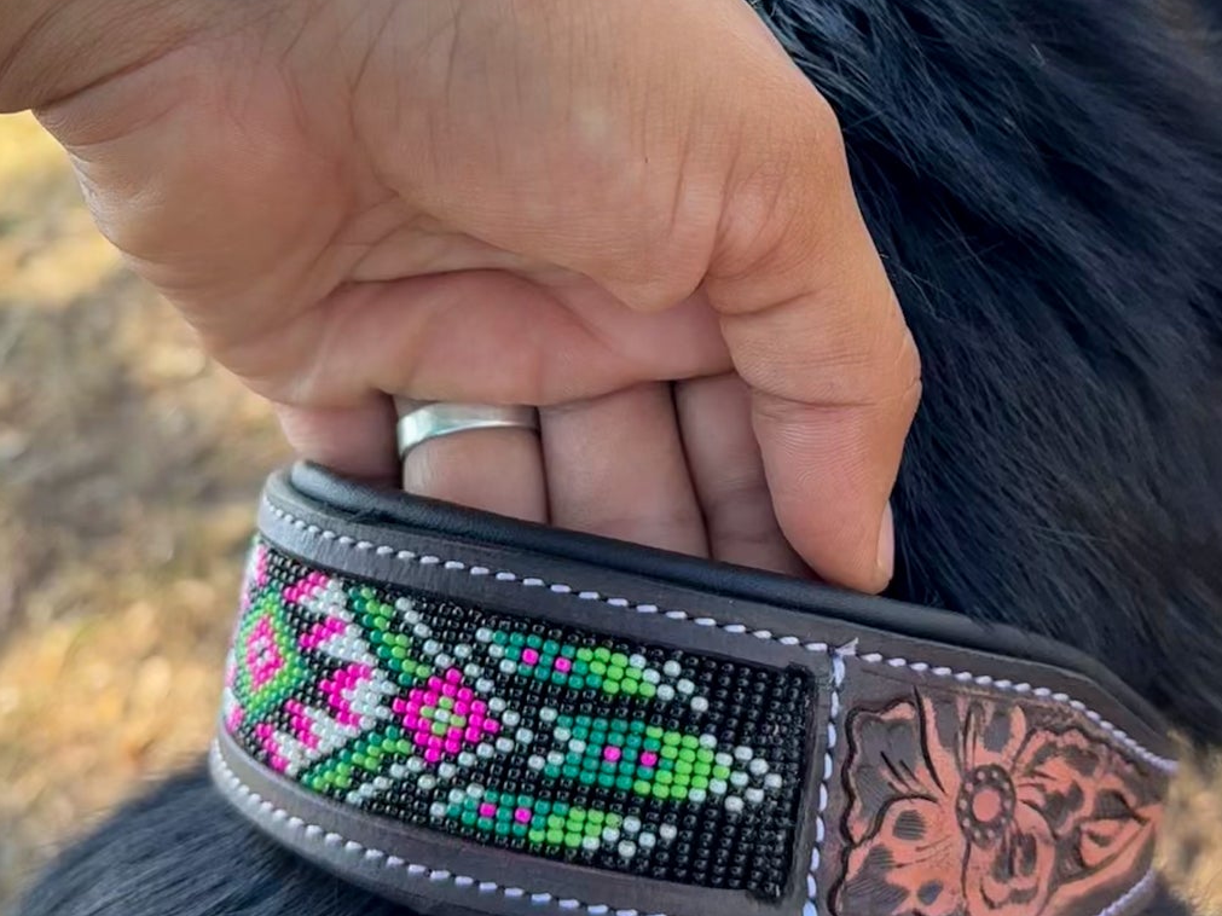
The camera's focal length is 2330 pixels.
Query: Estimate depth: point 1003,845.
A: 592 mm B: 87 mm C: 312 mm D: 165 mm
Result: C
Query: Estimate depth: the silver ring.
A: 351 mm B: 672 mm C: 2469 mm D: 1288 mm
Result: A
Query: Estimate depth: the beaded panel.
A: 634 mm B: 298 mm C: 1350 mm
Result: B
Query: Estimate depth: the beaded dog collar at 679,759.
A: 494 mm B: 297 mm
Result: B
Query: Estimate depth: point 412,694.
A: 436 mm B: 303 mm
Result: B
